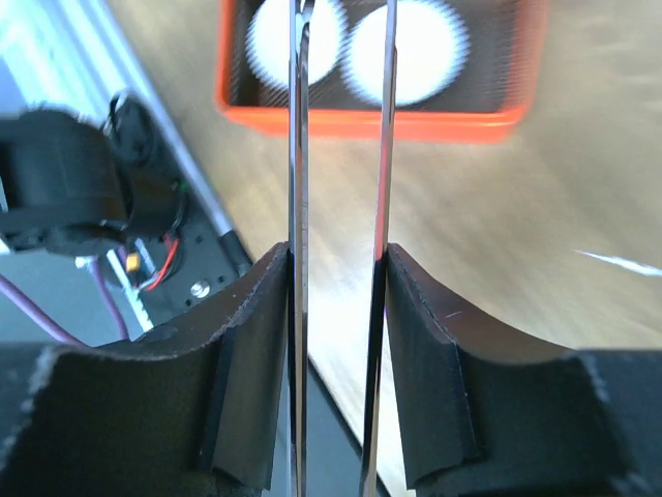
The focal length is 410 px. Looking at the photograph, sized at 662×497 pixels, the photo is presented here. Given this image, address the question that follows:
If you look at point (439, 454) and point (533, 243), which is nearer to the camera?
point (439, 454)

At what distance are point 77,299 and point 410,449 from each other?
16.72 inches

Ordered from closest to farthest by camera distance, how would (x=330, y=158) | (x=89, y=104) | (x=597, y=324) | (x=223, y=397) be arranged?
(x=223, y=397)
(x=597, y=324)
(x=330, y=158)
(x=89, y=104)

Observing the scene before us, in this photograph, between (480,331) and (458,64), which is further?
(458,64)

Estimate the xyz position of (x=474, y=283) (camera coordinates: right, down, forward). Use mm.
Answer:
(98, 23, 286)

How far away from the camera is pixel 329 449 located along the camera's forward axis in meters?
0.32

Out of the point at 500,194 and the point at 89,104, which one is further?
the point at 89,104

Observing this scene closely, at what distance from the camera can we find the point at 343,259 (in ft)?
1.04

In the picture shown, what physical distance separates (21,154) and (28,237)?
0.154 feet

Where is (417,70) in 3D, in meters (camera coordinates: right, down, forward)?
(0.053, -0.118, 0.264)

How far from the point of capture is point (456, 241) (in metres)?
0.29

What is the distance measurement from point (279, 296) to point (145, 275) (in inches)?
12.04

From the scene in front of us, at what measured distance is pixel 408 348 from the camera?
93 millimetres

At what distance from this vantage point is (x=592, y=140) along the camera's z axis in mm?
261

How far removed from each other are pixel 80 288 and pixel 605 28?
49.6cm

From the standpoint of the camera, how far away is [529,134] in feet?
0.90

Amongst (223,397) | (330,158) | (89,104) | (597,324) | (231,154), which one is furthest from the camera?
(89,104)

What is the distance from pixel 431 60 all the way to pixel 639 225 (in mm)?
169

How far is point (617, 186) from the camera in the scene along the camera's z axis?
257 mm

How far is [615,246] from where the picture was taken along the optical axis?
0.846 feet

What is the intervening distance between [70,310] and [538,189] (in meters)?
0.45

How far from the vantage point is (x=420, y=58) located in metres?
0.26

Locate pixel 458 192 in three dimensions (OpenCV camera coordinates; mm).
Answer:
(88, -42, 288)
